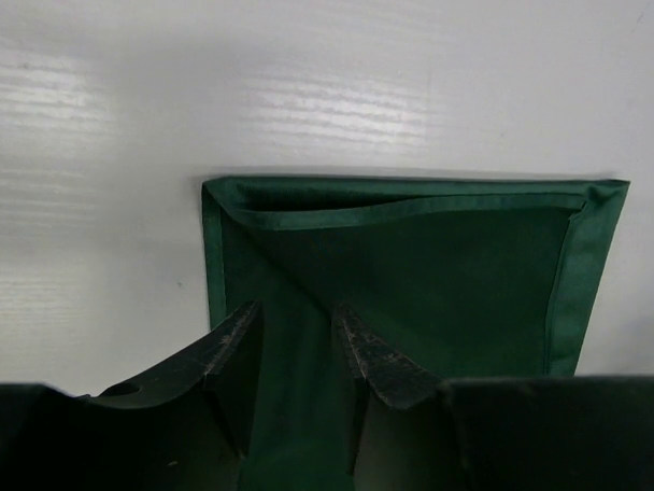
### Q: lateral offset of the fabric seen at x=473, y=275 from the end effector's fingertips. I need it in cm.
right by 10.3 centimeters

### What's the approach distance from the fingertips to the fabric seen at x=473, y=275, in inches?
approx. 2.8 inches

